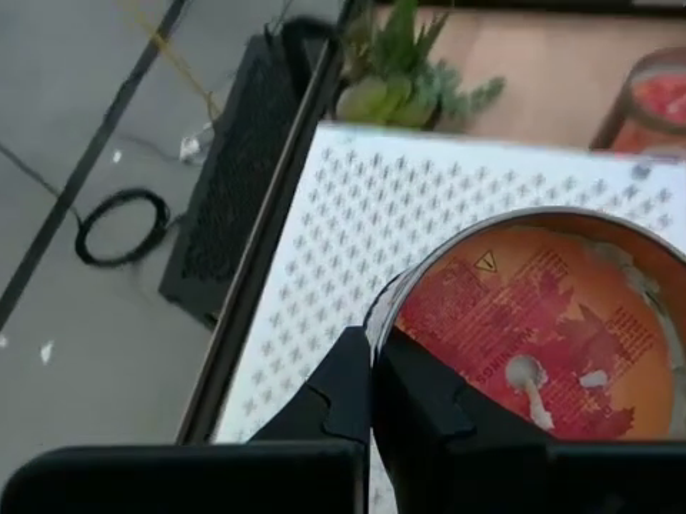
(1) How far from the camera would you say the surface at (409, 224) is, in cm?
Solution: 26.0
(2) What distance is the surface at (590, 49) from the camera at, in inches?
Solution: 18.4
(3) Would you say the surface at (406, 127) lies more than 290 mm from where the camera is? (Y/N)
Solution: Y.
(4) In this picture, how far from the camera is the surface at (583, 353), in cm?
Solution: 12.0
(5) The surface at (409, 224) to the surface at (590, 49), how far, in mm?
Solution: 347
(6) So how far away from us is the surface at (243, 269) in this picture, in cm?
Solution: 39.6
